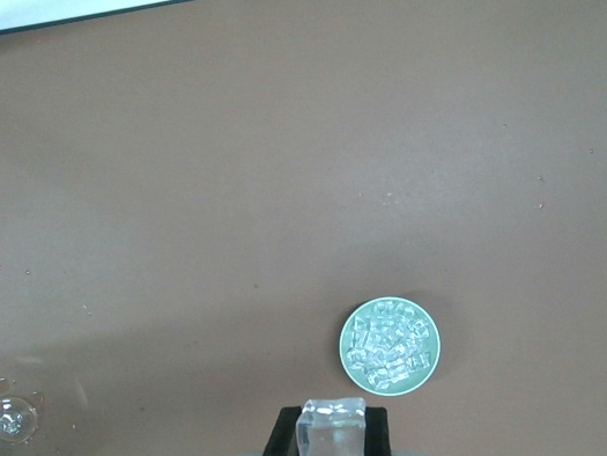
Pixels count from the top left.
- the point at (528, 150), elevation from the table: 0 centimetres.
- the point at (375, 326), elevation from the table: 3 centimetres.
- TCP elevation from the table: 48 centimetres.
